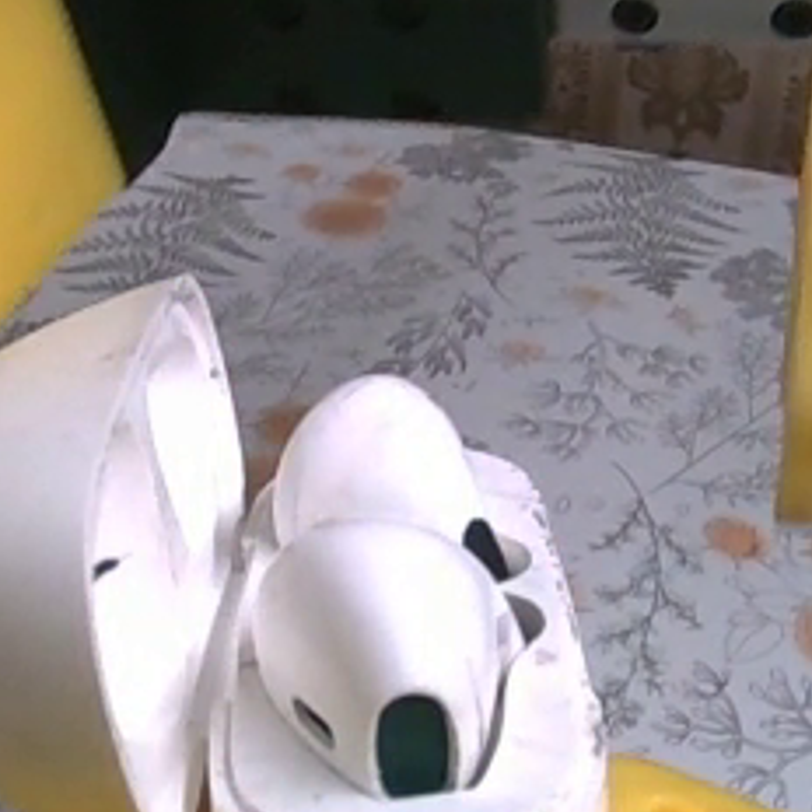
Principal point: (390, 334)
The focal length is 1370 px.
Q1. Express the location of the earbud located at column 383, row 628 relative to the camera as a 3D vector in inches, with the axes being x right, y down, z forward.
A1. (0.0, 0.5, 2.6)

